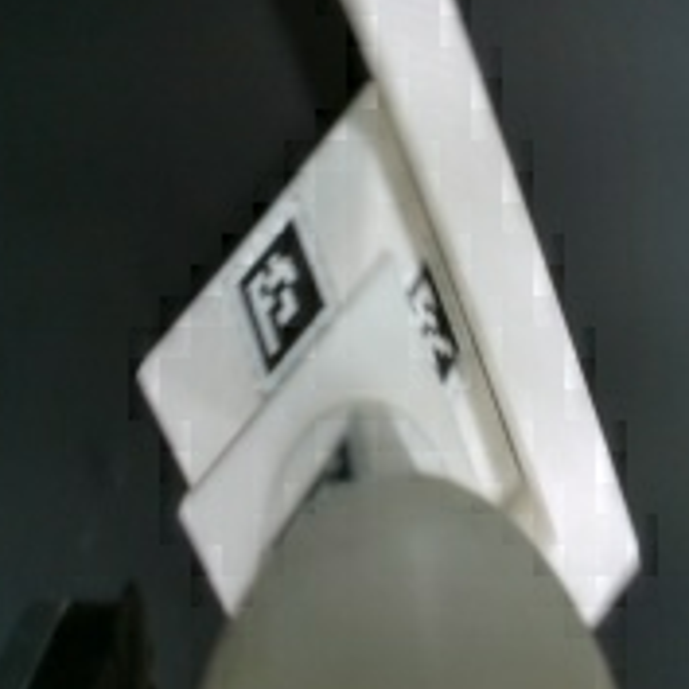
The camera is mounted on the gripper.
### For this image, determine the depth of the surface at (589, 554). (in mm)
181 mm

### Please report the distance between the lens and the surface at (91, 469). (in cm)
19.6 cm

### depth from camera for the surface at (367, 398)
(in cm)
13.2 cm

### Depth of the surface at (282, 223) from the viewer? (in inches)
7.1 in

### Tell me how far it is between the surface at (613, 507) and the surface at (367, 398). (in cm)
9.2 cm

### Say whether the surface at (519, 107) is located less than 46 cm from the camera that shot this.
yes

